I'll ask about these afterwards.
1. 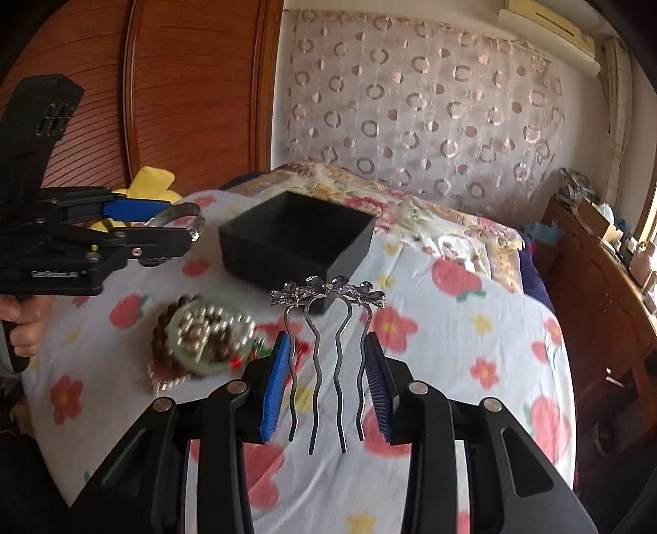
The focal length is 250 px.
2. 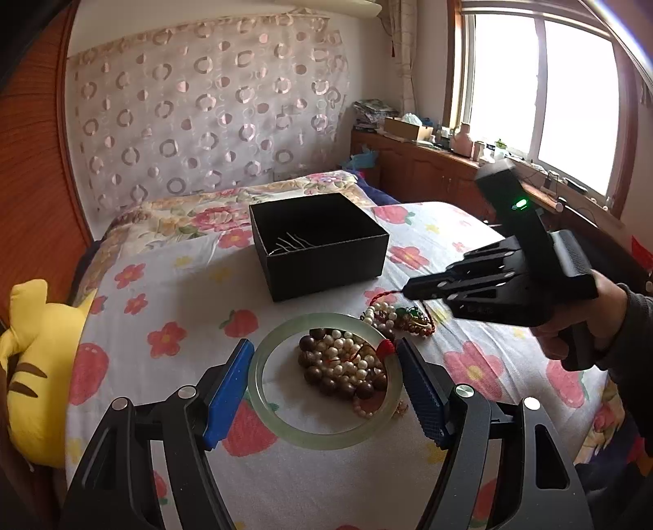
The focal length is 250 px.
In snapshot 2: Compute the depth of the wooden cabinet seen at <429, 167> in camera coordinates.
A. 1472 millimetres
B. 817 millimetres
A

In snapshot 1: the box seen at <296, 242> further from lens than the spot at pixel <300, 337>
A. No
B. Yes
B

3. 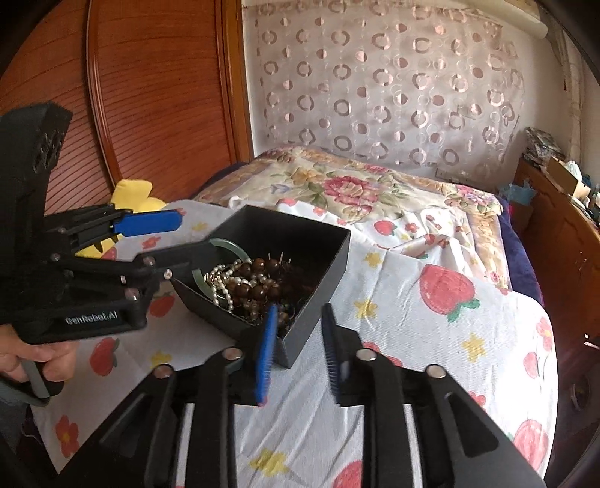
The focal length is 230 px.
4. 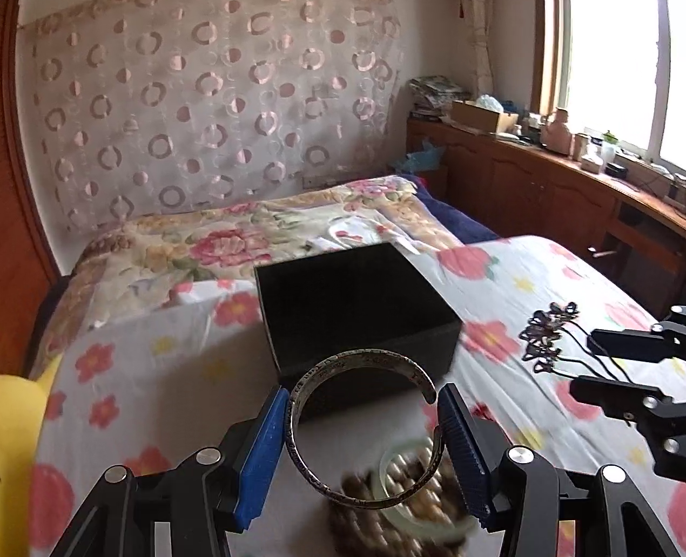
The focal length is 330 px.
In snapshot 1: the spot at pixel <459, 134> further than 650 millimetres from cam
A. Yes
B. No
A

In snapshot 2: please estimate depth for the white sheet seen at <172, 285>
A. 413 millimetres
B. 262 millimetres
B

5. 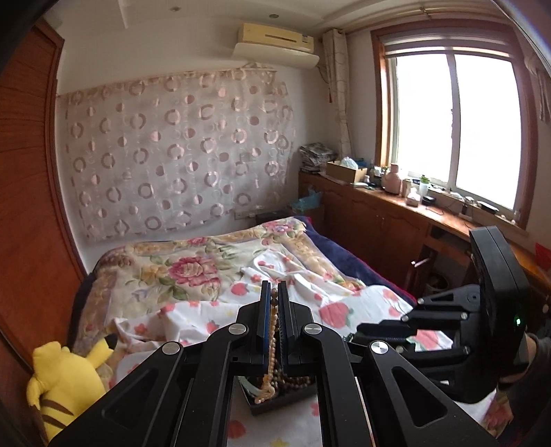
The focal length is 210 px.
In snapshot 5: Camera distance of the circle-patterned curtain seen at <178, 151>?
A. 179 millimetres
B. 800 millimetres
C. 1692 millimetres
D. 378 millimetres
C

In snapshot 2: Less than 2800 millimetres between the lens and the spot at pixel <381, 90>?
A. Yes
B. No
A

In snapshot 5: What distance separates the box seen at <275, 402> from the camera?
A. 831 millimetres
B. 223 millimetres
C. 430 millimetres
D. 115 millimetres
B

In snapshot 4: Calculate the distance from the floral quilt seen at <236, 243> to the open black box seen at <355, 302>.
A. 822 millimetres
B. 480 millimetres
A

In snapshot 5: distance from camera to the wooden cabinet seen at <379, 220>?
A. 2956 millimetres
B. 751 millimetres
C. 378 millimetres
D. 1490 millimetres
D

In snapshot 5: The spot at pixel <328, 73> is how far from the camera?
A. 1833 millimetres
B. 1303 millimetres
A

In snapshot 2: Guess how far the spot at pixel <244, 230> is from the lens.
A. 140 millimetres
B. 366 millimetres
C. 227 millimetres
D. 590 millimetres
B

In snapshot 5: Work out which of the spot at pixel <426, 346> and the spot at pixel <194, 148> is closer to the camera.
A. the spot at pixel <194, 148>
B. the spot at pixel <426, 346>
B

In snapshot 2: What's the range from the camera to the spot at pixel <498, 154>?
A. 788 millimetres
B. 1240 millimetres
B

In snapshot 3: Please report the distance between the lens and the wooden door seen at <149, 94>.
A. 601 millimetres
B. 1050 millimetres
A

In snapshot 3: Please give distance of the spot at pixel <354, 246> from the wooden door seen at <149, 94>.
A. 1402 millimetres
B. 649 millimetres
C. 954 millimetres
C

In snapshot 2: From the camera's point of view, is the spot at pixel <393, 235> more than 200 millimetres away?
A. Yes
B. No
A

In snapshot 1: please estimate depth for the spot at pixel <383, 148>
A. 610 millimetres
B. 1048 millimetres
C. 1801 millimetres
C

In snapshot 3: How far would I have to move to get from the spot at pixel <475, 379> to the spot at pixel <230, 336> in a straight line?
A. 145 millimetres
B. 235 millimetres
B

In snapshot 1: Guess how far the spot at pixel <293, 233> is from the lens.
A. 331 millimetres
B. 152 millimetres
A

